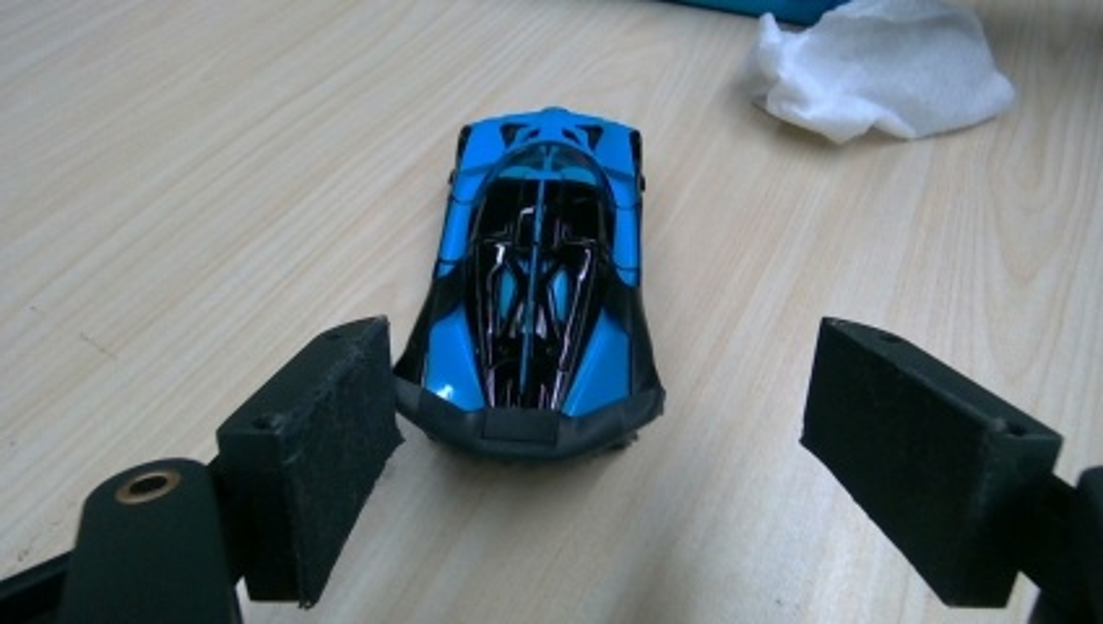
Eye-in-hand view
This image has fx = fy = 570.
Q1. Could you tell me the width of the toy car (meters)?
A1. Roughly 0.061 m

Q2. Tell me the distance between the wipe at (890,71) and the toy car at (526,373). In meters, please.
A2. Roughly 0.194 m

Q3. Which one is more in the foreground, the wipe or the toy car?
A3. The toy car

